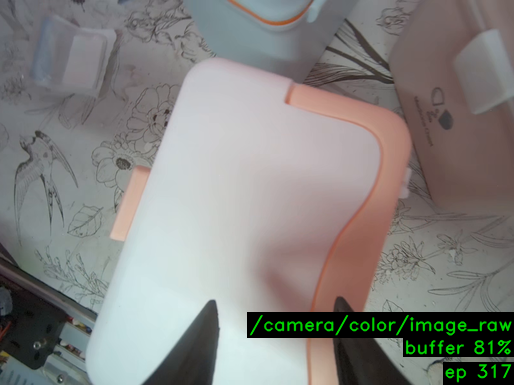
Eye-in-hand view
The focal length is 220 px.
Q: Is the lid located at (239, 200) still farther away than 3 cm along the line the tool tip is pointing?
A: Yep.
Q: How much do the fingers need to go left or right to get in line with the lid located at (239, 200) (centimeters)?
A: Left: 2.2 cm.
